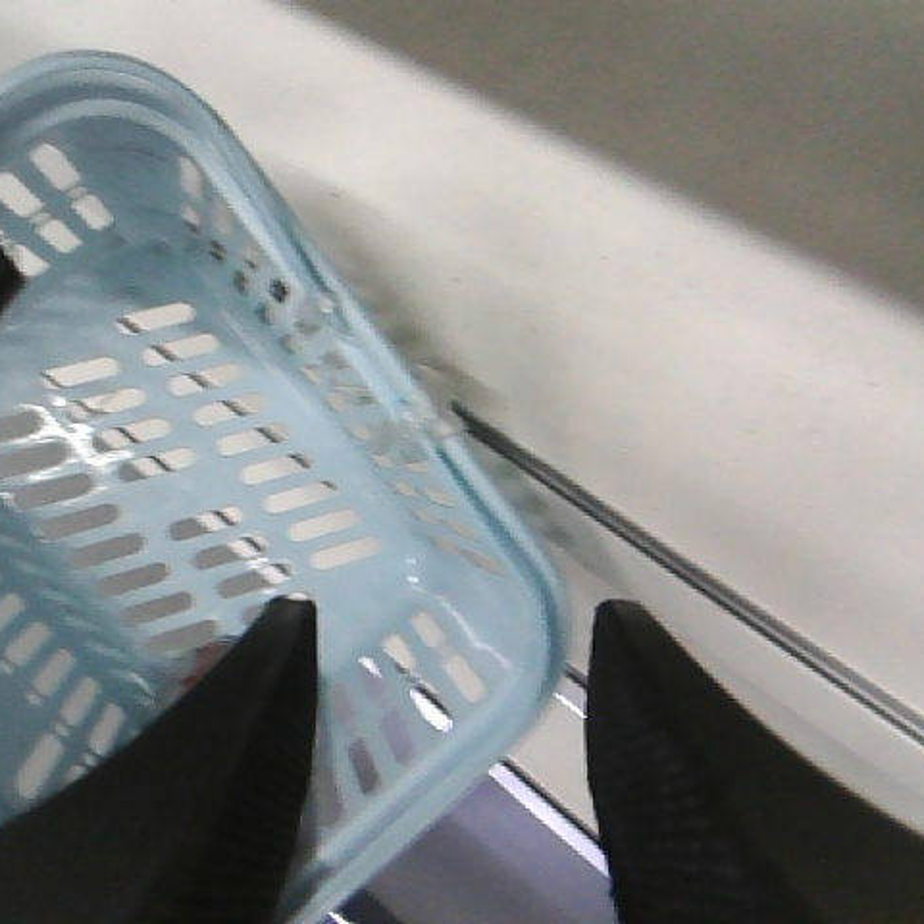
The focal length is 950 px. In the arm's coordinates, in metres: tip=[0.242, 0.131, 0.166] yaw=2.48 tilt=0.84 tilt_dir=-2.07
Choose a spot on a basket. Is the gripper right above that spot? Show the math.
Basket: pixel (181, 437)
Going straight down, the gripper lands at: (555, 806)
Offset right in the image ≈ -0.166 m
Offset up in the image ≈ 0.160 m
Image right, in the arm's axes = (cos(yaw), sin(yaw)) = (cos(2.48), sin(2.48)) = (-0.789, 0.614)
Image up, in the arm's axes = (-sin(yaw), cos(yaw)) = (-0.614, -0.789)
Move = offset right × image right + offset up × image up = -0.166 × (-0.789, 0.614) + 0.160 × (-0.614, -0.789) = (0.033, -0.228) m
Goal = tip + move = (0.242, 0.131) + (0.033, -0.228) = (0.275, -0.097) m
Length of the move = √(0.033² + (-0.228)²) = 0.230 m
Lined up (within 0.02 m)? 0.230 ≥ 0.02, so no
